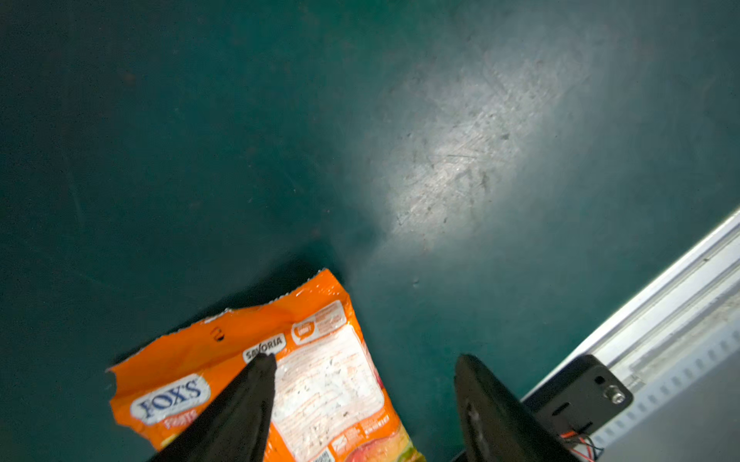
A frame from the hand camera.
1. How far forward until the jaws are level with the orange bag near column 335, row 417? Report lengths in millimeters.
Looks like 24 mm.
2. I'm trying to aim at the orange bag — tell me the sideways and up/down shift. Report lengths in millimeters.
Roughly 18 mm left and 73 mm down.
